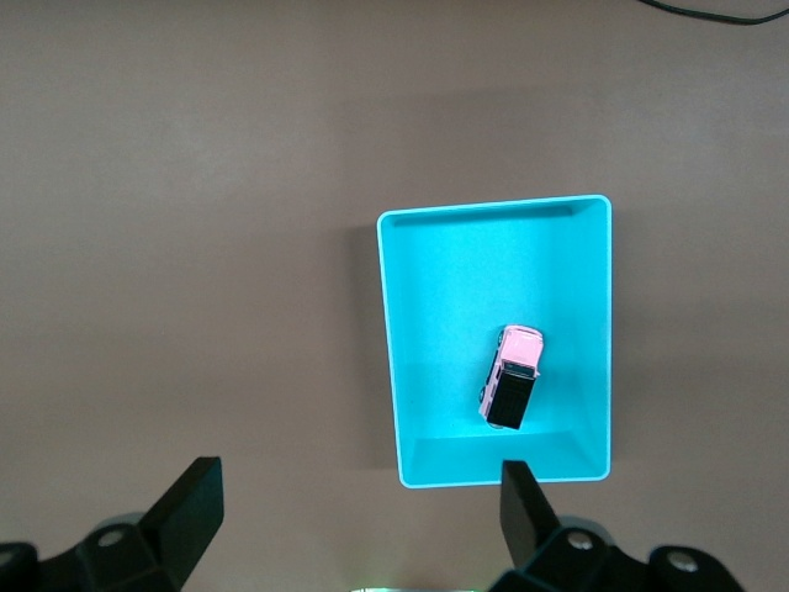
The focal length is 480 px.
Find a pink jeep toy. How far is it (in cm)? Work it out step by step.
Position in the image: (506, 394)
Endpoints: (495, 425), (528, 327)
Apparent span = √((528 − 495)² + (425 − 327)²) = 103 px
Real span ≈ 12.6 cm
Depth = focal length × real span / apparent span = 480 × 12.6 / 103 = 58.7 cm
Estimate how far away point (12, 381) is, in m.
0.66
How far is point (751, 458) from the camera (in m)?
0.62
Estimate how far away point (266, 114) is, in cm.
57.7
